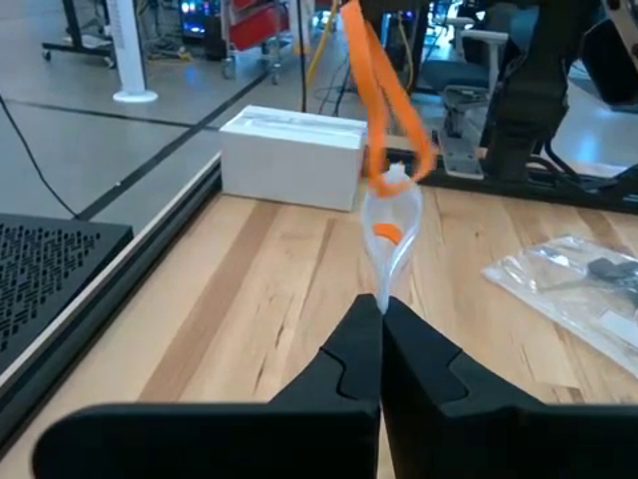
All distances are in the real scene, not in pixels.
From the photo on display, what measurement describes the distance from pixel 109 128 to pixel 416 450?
305.3 centimetres

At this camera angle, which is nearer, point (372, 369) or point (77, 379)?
point (372, 369)

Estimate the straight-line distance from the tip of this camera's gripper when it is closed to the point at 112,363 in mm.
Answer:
264

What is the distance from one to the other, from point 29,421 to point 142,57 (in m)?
3.33

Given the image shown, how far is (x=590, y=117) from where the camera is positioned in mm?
3499

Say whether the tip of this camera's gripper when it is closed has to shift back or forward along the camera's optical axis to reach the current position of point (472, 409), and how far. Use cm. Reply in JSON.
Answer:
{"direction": "back", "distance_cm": 5.5}

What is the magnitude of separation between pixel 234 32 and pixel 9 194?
2259 millimetres

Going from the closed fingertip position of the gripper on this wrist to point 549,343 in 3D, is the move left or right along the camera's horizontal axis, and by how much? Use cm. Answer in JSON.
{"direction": "right", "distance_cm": 17.7}

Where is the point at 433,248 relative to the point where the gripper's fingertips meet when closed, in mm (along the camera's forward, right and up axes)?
(351, 109, 11)

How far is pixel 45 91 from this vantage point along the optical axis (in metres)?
3.25

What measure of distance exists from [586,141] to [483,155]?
290.1 cm

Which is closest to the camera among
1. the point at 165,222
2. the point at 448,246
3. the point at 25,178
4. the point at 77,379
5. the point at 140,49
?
the point at 77,379

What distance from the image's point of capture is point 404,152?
0.63 meters

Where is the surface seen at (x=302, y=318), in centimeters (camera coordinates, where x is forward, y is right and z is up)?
(35.6, -1.3, -6.5)

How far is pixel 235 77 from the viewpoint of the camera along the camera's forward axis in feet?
13.07

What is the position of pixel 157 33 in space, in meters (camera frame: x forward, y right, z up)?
(3.931, -1.443, 1.843)

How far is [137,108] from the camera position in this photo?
3.06 m

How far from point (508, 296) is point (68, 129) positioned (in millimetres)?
2910

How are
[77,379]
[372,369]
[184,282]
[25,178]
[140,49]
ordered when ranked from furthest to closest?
[140,49] > [25,178] > [184,282] > [77,379] > [372,369]

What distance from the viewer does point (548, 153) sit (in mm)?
573

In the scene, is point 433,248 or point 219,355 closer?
point 219,355

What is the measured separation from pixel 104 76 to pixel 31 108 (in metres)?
0.94

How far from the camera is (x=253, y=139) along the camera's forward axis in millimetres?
482

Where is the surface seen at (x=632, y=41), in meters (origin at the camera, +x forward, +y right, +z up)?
(0.149, 0.113, 0.071)

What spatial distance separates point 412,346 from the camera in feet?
0.25

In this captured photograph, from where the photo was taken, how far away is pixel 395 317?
0.295 ft

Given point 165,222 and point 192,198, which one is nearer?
point 165,222
